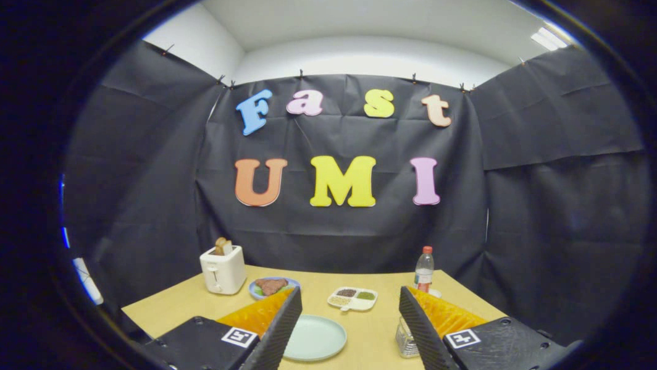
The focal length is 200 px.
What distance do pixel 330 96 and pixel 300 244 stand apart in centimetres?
107.5

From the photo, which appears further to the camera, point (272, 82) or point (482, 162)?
point (272, 82)

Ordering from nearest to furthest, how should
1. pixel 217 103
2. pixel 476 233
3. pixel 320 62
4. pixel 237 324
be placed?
pixel 237 324
pixel 476 233
pixel 217 103
pixel 320 62

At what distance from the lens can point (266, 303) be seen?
0.335 ft

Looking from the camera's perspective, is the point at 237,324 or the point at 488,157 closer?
the point at 237,324

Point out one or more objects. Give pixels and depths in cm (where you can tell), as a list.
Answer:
- pale green plate [316, 338]: 35.0 cm
- white divided dish [353, 298]: 57.5 cm
- wire cutlery holder [405, 342]
- wooden table [365, 365]
- white toaster [224, 271]: 55.4 cm
- bottle [424, 269]: 52.7 cm

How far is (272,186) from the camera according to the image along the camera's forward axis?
44.00 inches

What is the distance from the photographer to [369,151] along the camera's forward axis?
112.7 centimetres

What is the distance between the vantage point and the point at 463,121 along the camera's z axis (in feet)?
3.498

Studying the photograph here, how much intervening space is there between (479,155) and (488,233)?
0.572m

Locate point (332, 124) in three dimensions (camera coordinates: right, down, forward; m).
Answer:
(0.014, -0.423, 1.164)

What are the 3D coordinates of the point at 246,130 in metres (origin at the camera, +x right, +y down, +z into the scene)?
(-0.537, -0.408, 1.167)

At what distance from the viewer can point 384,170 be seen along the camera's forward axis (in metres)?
1.100

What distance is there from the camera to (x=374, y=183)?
109.1 centimetres

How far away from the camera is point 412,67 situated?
123.5 cm

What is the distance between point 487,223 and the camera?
88.8 cm

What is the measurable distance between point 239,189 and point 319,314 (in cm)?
89.7

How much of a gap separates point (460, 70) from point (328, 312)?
2.159 meters
